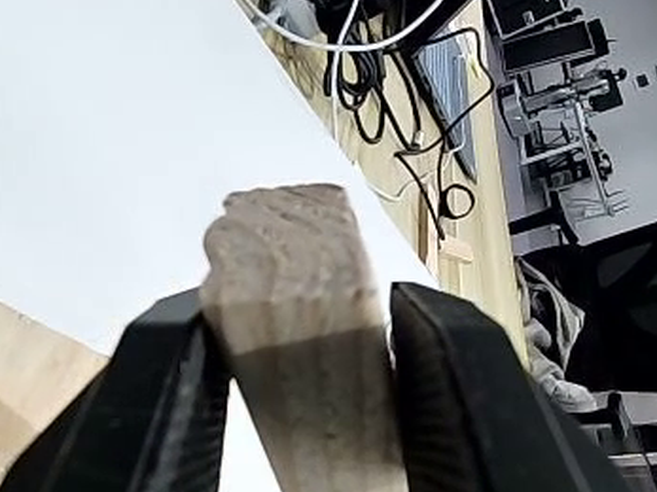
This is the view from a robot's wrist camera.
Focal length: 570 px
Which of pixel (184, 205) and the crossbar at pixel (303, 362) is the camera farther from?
pixel (184, 205)
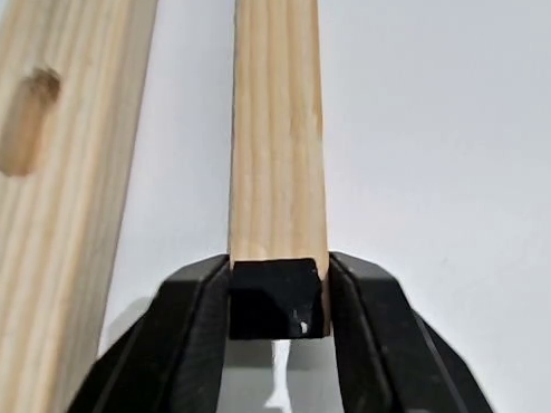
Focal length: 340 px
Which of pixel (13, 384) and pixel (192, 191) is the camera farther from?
pixel (192, 191)
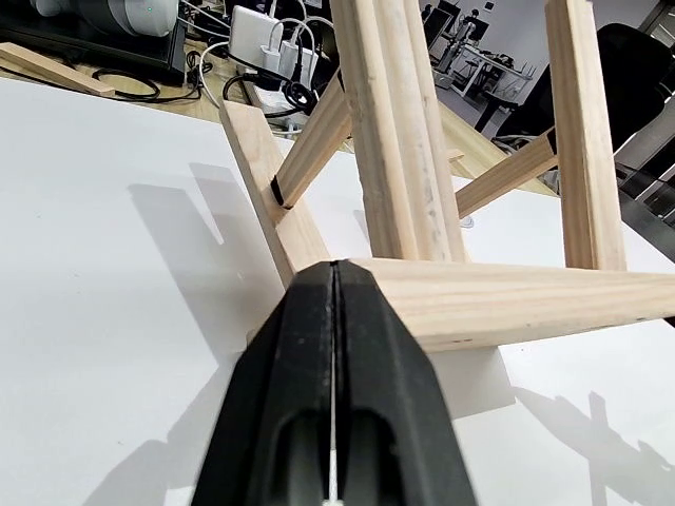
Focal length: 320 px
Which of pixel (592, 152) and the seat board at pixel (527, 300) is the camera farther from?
pixel (592, 152)
